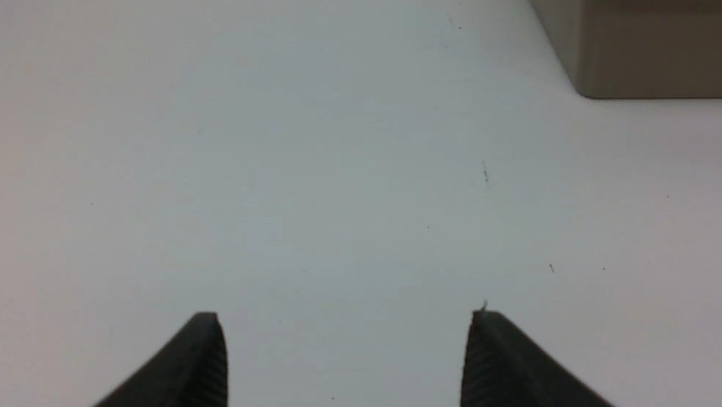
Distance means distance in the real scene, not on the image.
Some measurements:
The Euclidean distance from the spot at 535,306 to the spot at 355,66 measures 0.219 meters.
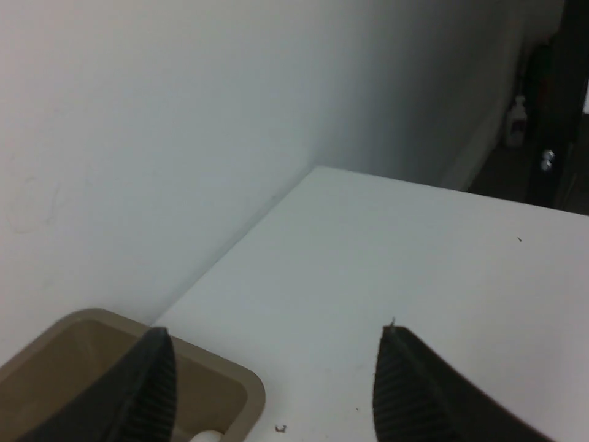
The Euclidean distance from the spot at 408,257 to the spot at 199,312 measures 0.273 meters.
